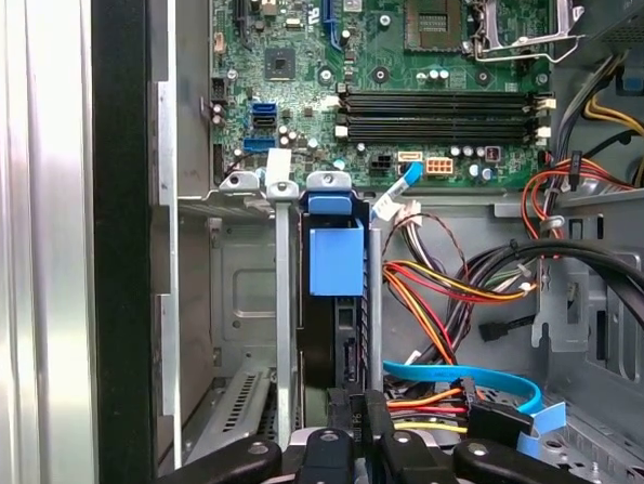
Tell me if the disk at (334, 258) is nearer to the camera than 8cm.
no
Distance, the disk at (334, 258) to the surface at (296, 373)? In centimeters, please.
about 5.0cm
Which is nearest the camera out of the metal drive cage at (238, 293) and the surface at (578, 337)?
the surface at (578, 337)
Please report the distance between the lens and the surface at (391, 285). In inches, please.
about 11.0in
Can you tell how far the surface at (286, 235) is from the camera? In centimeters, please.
about 16.9cm
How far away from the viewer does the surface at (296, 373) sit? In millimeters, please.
about 174mm
